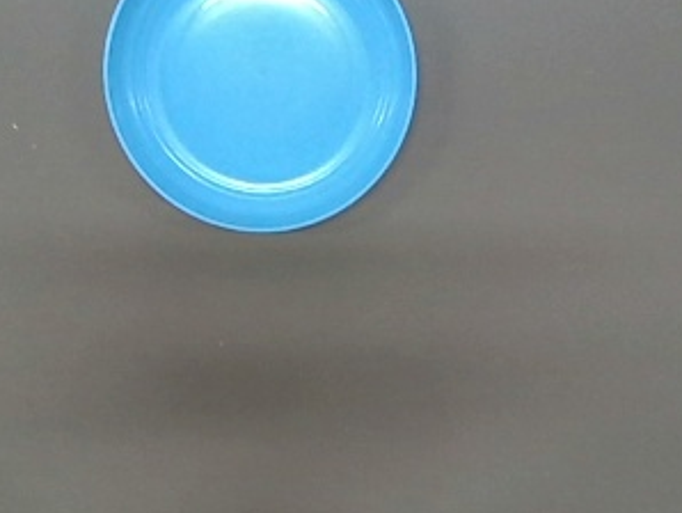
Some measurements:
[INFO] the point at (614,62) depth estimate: 583 mm
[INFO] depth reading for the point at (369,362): 633 mm
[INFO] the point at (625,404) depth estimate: 646 mm
